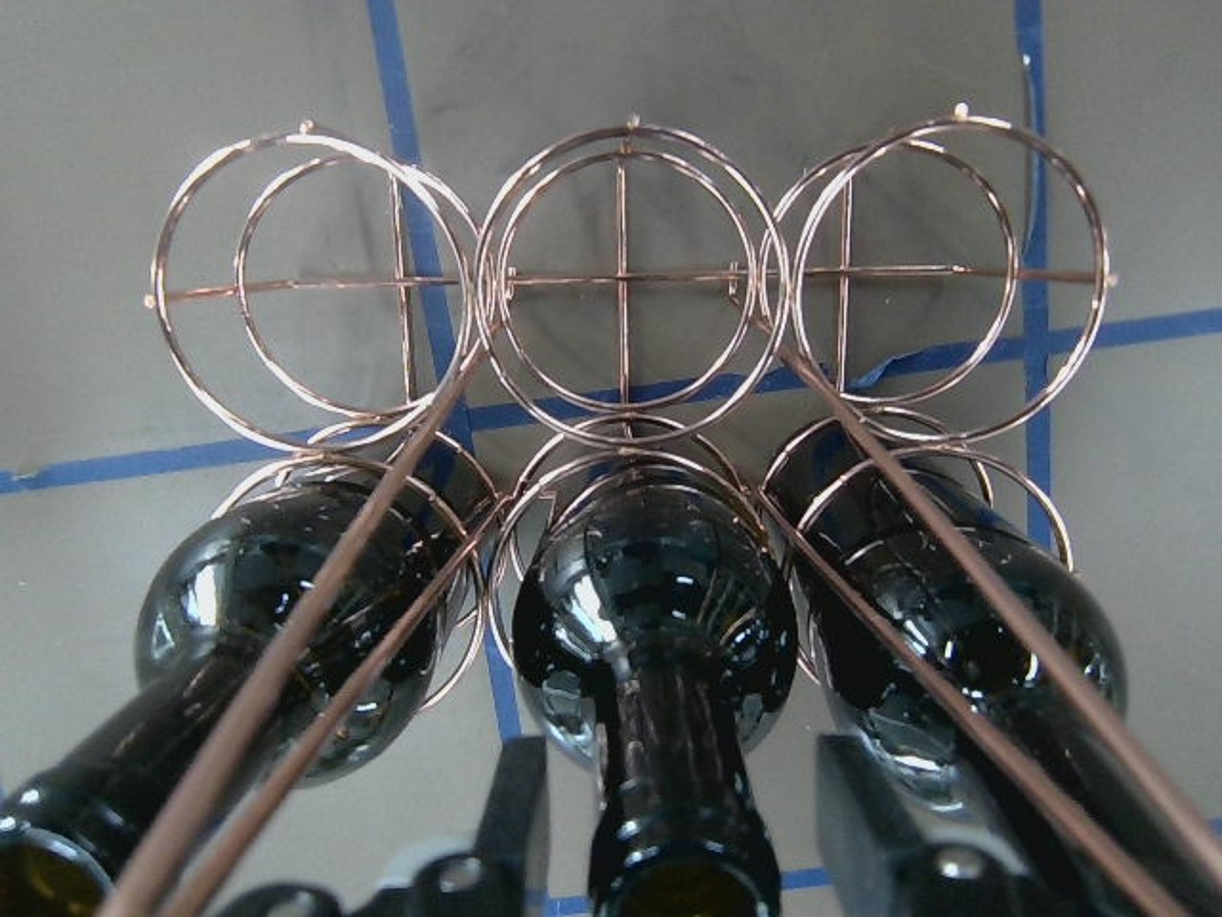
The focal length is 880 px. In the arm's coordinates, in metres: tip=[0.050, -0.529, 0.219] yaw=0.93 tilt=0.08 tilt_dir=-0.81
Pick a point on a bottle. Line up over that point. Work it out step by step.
Bottle: pixel (655, 629)
Spot straight below the gripper: (682, 784)
Offset right in the image ≈ -0.003 m
Offset up in the image ≈ 0.011 m
Image right, in the arm's axes = (cos(yaw), sin(yaw)) = (cos(0.93), sin(0.93)) = (0.598, 0.802)
Image up, in the arm's axes = (-sin(yaw), cos(yaw)) = (-0.802, 0.598)
Move = offset right × image right + offset up × image up = -0.003 × (0.598, 0.802) + 0.011 × (-0.802, 0.598) = (-0.011, 0.004) m
New position = tip + move = (0.050, -0.529) + (-0.011, 0.004) = (0.039, -0.525) m
Length of the move = √((-0.011)² + 0.004²) = 0.012 m
Lined up already (within 0.02 m)? 0.012 < 0.02, so yes
